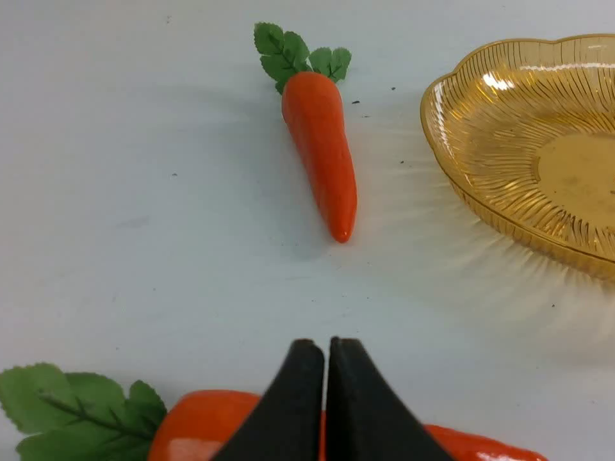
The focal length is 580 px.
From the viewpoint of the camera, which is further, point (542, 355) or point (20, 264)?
point (20, 264)

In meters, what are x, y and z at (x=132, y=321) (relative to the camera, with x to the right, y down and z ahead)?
(-0.087, 0.045, 0.289)

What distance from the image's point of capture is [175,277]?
12.20 inches

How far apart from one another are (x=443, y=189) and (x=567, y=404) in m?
0.153

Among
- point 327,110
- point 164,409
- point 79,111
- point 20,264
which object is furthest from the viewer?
point 79,111

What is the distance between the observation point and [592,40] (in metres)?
0.407

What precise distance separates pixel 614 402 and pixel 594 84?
0.799ft

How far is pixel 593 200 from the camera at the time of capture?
1.142ft

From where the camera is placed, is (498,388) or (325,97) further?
(325,97)

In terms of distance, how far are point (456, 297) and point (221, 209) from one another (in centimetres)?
14.7

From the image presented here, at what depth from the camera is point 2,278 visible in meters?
0.311

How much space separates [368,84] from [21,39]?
0.313 m

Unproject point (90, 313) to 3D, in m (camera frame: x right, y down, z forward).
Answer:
(-0.109, 0.042, 0.293)

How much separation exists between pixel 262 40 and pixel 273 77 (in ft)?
0.091

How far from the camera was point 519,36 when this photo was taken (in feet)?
1.732

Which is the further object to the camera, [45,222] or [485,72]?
[485,72]

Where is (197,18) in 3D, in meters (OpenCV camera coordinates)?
(-0.104, -0.200, 0.553)

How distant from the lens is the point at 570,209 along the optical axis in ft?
1.123

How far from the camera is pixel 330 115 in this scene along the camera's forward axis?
1.195 ft

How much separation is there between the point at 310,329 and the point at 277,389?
0.193 meters

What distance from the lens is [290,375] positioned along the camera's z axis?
0.098 m

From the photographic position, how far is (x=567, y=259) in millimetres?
286

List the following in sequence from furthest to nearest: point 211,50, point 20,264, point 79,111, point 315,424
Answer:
point 211,50
point 79,111
point 20,264
point 315,424
